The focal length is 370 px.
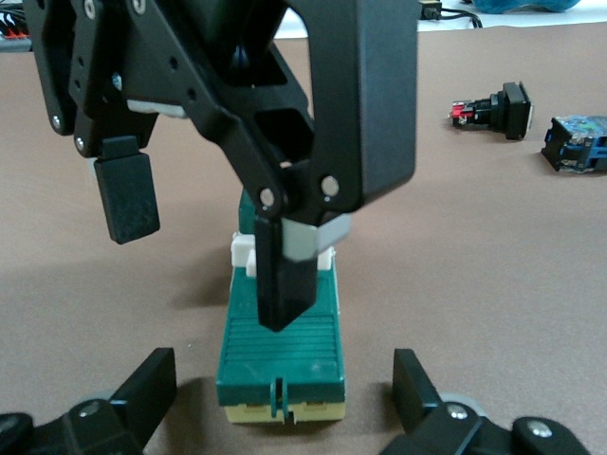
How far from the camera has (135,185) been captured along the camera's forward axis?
15.4 centimetres

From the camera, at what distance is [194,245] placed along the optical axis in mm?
216

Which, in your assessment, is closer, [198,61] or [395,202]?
[198,61]

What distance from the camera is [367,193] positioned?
8.6 cm

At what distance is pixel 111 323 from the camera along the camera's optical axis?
17.4 centimetres

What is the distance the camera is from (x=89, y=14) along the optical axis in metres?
0.109

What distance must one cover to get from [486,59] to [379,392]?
507 mm

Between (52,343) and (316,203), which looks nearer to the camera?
(316,203)

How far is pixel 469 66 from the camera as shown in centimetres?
47.1

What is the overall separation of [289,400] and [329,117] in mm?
89

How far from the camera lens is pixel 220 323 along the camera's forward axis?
17.3 centimetres

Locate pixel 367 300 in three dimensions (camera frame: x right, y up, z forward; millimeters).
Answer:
(30, -34, 181)

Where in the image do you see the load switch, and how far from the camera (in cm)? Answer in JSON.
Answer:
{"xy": [281, 355], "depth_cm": 12.2}

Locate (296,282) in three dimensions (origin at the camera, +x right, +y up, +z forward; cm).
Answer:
(-0.3, -1.6, 11.4)

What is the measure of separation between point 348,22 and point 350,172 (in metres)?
0.031

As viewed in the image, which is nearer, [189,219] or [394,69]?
[394,69]

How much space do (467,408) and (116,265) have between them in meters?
0.185

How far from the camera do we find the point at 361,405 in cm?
14.0
